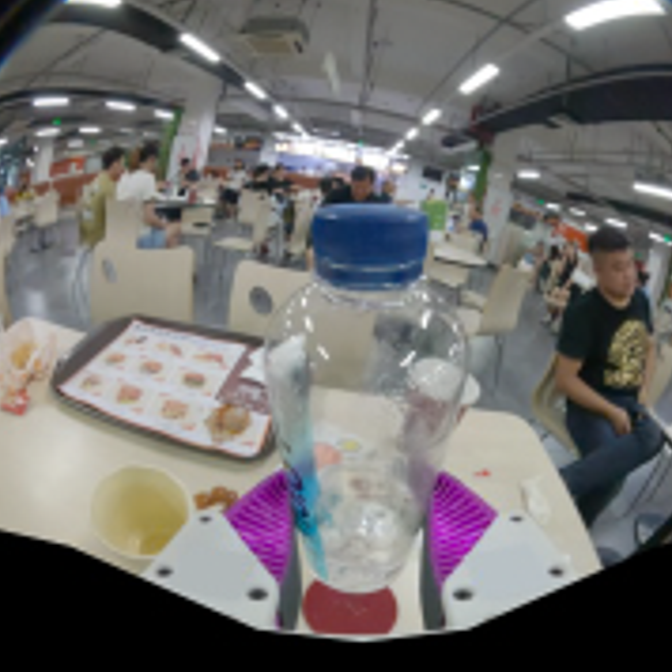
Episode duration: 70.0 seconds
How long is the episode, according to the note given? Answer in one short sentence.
The episode lasts 70.0 seconds.
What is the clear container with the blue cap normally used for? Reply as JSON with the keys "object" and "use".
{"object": "plastic bottle", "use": "holding drinks"}
distance camera the yellow cup seen at (141,511)
Measure in meters.
That's 0.23 m.
I'd like to know the distance between the spot at pixel (224,194) and the spot at pixel (303,277). Measure in meters.
approx 4.95 m
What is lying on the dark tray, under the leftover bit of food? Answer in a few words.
A printed paper liner
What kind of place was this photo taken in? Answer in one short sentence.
It was taken in a large indoor dining area with tables and chairs.
